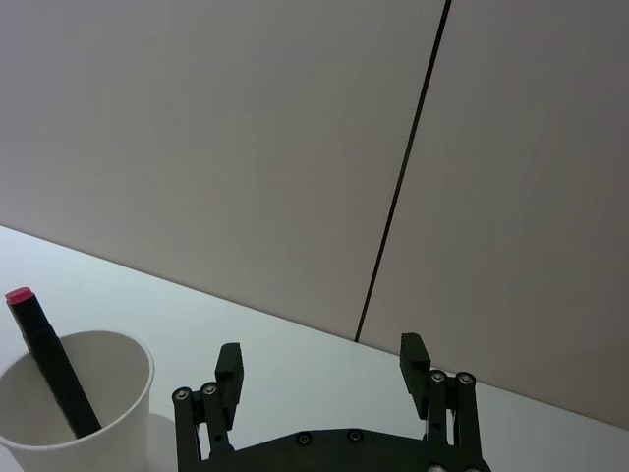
How far is the pen holder from where the picture was taken? If something is missing from the image, reply null.
The camera sees the pen holder at a depth of 300 mm.

So how far is pixel (551, 195) from pixel (114, 304)?
The segment joining pixel (551, 195) and pixel (114, 304) has a length of 484 mm.

Locate the red-capped dark pen with one point. If something is missing from the image, reply null.
(44, 359)

